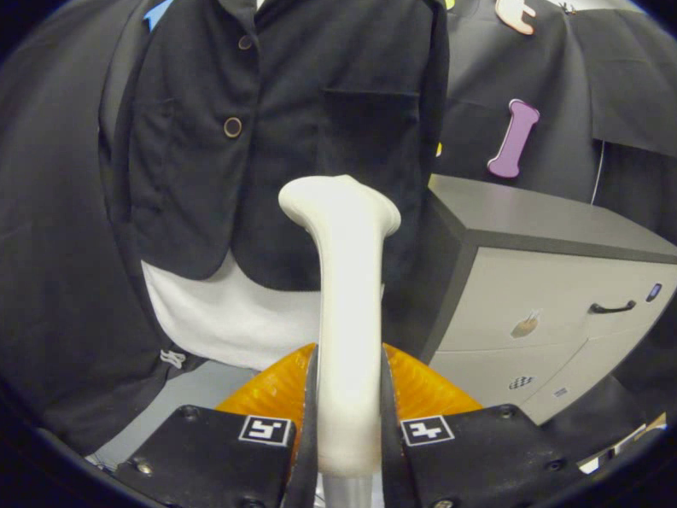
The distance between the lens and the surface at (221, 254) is 28.3 cm.
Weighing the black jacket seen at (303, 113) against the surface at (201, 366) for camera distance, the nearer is the black jacket seen at (303, 113).
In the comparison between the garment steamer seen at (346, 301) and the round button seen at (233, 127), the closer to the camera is the garment steamer.
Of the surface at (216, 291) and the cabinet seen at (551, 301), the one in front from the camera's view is the cabinet seen at (551, 301).
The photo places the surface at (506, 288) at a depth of 23.4 cm.
